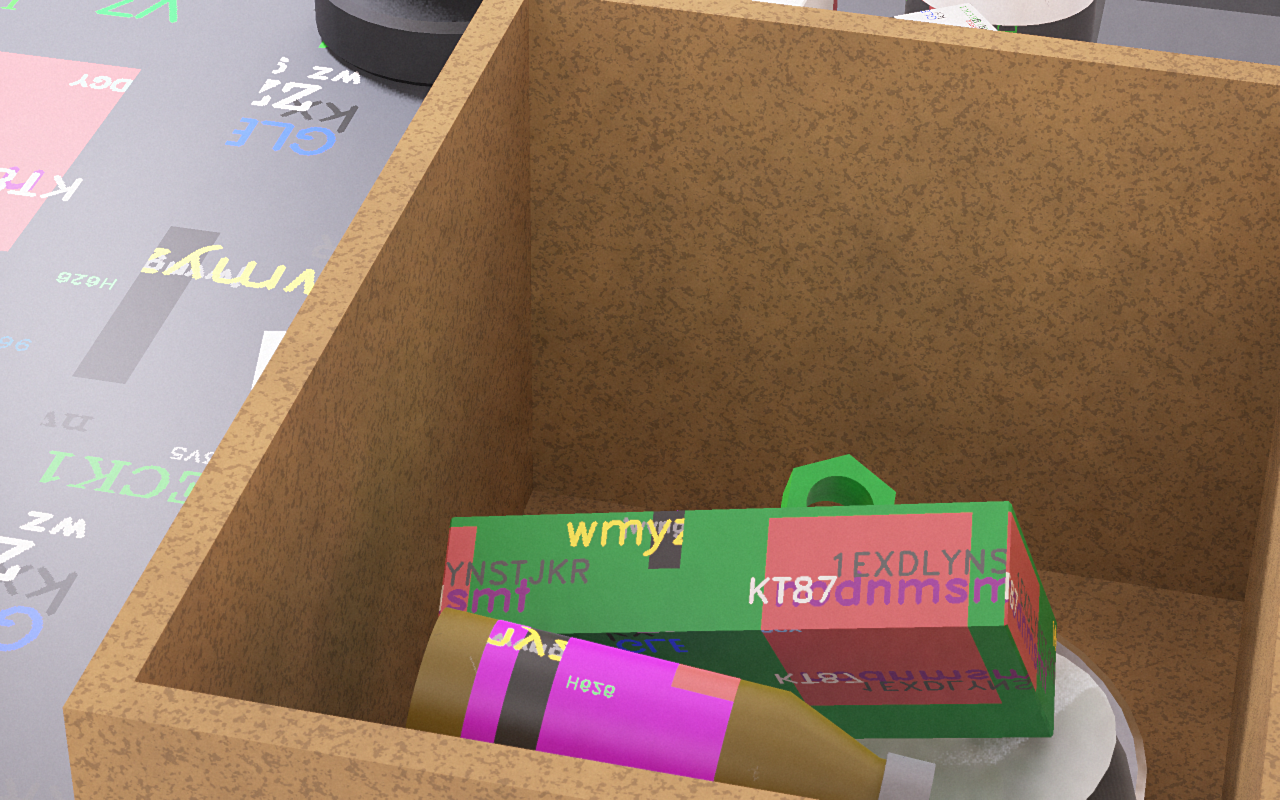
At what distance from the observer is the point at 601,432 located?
1.136 metres

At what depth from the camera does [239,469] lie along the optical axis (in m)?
0.808

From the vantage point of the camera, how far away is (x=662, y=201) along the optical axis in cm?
107.0

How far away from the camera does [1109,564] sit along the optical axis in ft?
3.658

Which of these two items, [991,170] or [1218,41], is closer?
[991,170]

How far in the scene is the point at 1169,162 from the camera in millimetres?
1013

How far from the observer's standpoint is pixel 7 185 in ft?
4.406

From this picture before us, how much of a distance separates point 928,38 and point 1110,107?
6.5cm

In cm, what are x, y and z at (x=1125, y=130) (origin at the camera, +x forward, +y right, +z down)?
(101.0, 16.4, -9.1)

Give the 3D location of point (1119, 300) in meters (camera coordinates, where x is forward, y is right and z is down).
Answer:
(1.049, 0.168, -0.035)

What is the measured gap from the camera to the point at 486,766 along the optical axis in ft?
2.343

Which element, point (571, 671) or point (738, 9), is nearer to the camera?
point (571, 671)

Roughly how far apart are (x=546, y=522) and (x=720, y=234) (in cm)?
22.3

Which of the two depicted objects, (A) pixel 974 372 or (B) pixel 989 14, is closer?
(A) pixel 974 372

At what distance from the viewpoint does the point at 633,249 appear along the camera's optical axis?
42.69 inches

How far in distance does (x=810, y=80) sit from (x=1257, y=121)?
0.151 meters

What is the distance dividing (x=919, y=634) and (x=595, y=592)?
0.095 m
